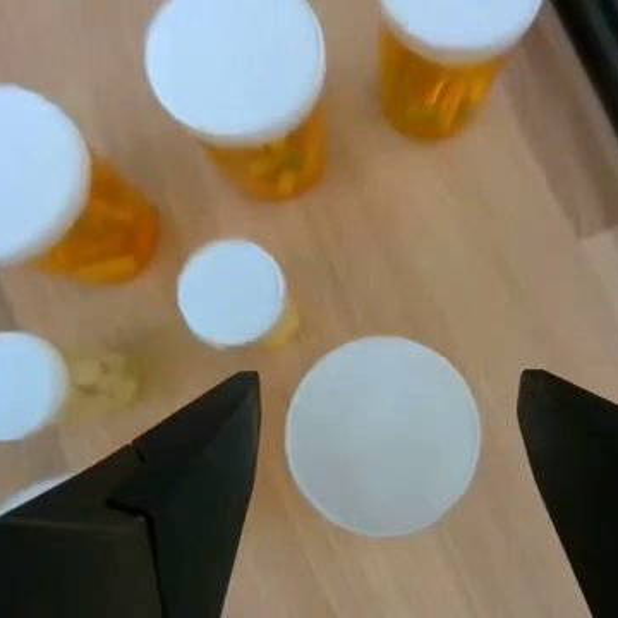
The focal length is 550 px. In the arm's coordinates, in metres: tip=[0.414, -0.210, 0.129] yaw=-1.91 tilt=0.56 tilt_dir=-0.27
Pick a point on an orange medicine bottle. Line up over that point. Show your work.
Orange medicine bottle: at (381, 435)
Spot straight below the gripper: (404, 404)
Gap right in the image ≈ -0.005 m
Gap up in the image ≈ -0.006 m
Image right, in the arm's axes = (cos(yaw), sin(yaw)) = (cos(-1.91), sin(-1.91)) = (-0.333, -0.943)
Image up, in the arm's axes = (-sin(yaw), cos(yaw)) = (0.943, -0.333)
Move = gap right × image right + gap up × image up = -0.005 × (-0.333, -0.943) + (-0.006) × (0.943, -0.333) = (-0.004, 0.007) m
Goal = tip + move = (0.414, -0.210) + (-0.004, 0.007) = (0.410, -0.203) m
Distance to move = √((-0.004)² + 0.007²) = 0.008 m
Lined up to begin with (within 0.02 m)? 0.008 < 0.02, so yes
